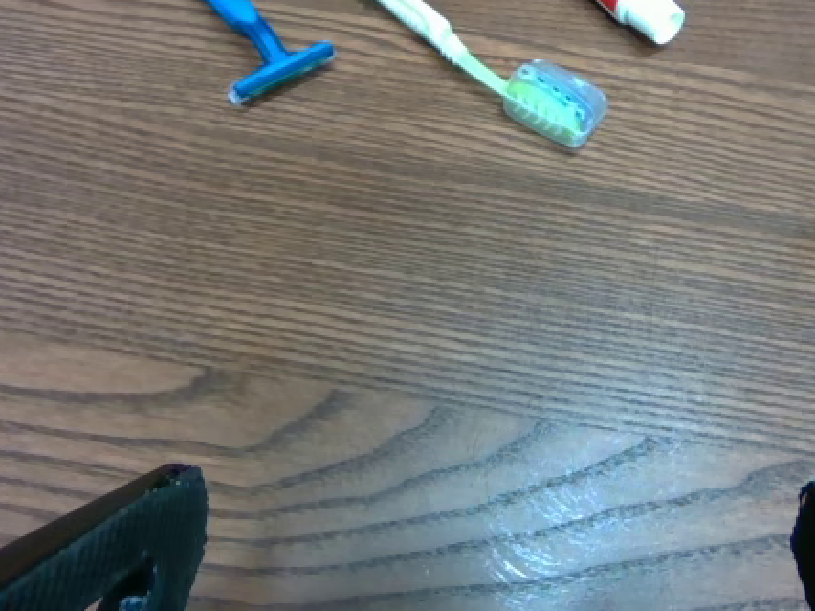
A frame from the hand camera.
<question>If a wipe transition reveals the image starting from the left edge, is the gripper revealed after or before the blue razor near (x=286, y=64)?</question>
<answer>After</answer>
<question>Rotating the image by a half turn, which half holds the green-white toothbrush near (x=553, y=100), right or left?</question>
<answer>Left</answer>
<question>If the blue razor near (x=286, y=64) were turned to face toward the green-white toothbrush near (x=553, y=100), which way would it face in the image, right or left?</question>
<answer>Right</answer>
